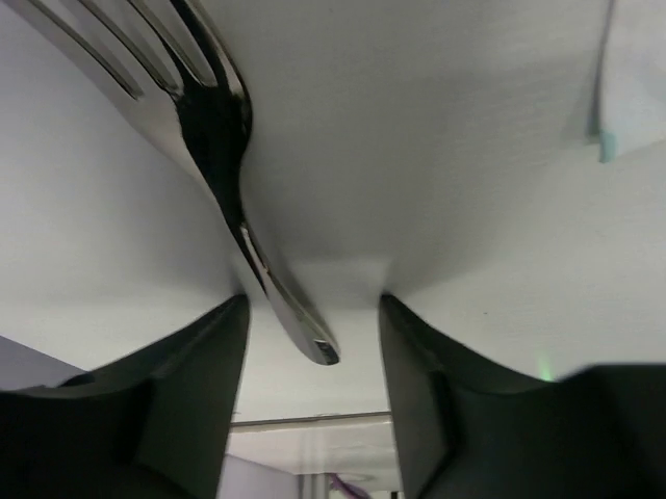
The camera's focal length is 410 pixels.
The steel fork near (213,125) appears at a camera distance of 3.2 inches.
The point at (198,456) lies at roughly 3.7 inches from the camera.
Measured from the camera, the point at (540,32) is 2.7 inches away.
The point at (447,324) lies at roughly 6.4 inches from the camera.
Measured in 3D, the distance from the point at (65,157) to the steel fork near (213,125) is 1.5 inches.
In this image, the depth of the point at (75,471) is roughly 2.2 inches.
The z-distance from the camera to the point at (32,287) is 5.5 inches.
